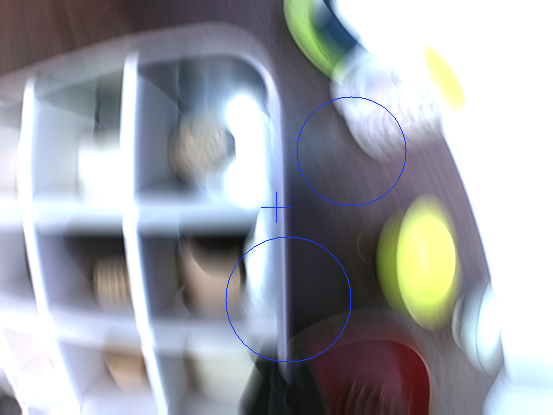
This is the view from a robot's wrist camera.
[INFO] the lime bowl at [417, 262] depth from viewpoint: 32 cm
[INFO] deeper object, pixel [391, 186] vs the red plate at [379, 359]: pixel [391, 186]
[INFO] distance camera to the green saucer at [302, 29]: 29 cm
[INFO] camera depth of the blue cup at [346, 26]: 26 cm
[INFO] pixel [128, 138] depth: 8 cm
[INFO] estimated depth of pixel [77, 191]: 10 cm
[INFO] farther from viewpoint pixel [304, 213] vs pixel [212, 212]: pixel [304, 213]
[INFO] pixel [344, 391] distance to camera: 25 cm
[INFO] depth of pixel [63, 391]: 9 cm
